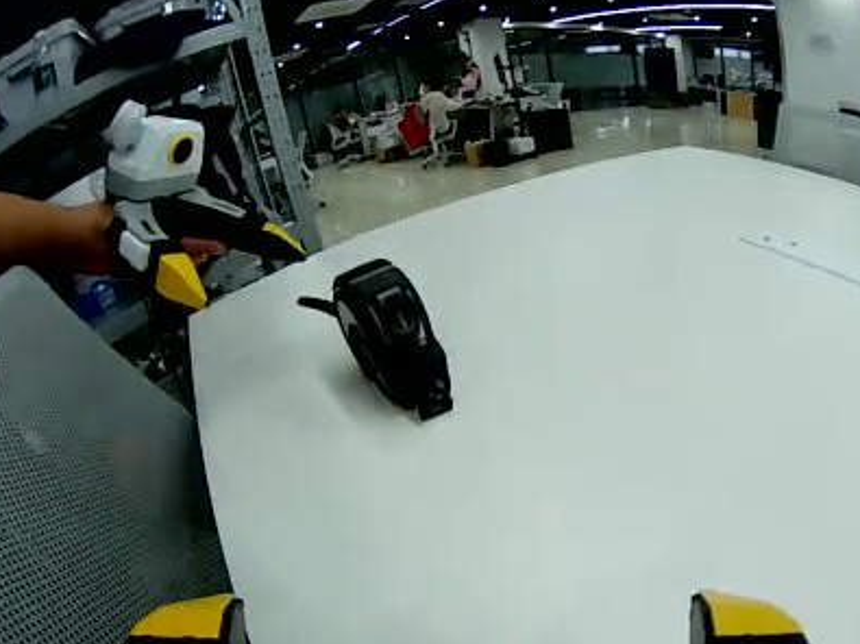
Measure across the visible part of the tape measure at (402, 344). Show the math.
Real size ≈ 10.9 cm
Opposite edges: (340, 276), (451, 398)
Size in the image = √((451 - 340)² + (398 - 276)²) = 165 px
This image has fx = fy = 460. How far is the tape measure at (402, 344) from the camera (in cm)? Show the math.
Distance = focal length × real size / size in the image = 460 × 10.9 / 165 = 30.4 cm
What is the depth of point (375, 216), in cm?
335.1
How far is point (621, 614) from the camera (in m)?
0.17
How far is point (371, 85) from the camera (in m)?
5.11
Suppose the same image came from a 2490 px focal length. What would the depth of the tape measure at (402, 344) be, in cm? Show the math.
Distance = focal length × real size / size in the image = 2490 × 10.9 / 165 = 164.5 cm
